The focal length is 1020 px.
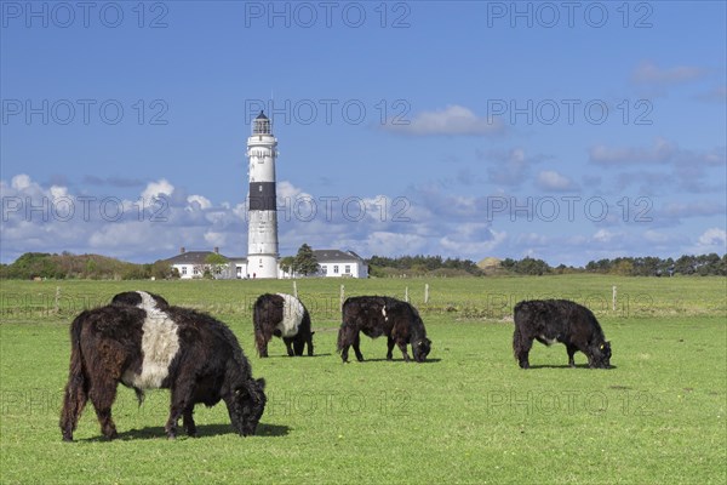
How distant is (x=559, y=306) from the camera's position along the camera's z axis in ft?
85.2

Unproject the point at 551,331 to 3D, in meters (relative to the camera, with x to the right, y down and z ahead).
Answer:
(4.70, 2.22, 25.55)

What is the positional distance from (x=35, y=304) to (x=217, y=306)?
10.9 metres

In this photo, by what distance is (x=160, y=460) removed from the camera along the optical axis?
12.9 metres

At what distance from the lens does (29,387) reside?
21.2 m

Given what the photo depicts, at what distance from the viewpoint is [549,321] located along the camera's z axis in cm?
2553

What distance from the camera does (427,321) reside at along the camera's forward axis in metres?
47.1

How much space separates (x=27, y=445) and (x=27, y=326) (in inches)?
1192

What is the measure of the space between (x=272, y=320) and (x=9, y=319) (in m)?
22.7

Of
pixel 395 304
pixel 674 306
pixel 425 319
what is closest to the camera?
pixel 395 304

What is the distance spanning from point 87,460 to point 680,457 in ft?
25.4

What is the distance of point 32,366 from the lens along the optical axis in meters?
25.5

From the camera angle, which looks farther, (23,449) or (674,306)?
(674,306)

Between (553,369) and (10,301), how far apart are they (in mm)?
46879

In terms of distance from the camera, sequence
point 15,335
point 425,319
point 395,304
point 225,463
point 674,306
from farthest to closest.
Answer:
point 674,306 → point 425,319 → point 15,335 → point 395,304 → point 225,463

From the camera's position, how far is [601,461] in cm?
1323

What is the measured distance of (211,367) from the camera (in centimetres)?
1471

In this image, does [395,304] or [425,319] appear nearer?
[395,304]

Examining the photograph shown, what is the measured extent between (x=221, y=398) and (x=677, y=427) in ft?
23.4

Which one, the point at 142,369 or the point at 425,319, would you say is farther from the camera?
the point at 425,319

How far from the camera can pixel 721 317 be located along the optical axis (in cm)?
5162

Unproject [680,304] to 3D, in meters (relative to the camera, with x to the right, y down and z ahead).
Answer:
(18.76, 3.70, 60.66)

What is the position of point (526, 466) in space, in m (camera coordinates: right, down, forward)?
(2.05, 2.81, 12.86)
